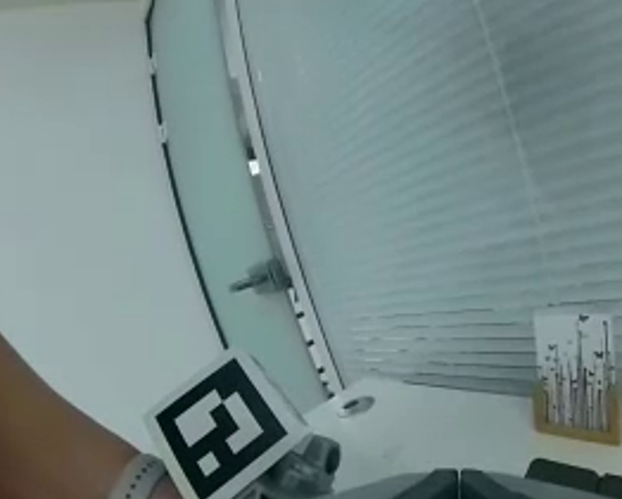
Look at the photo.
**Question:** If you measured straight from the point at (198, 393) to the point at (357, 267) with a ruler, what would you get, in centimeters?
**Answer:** Around 49.1 cm

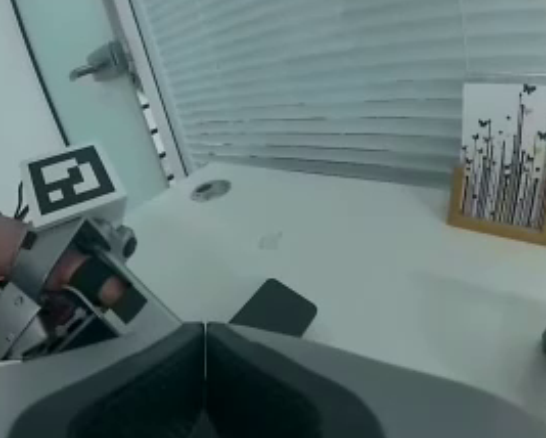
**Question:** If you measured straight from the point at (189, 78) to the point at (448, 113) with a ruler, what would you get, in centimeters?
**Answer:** Around 42.3 cm

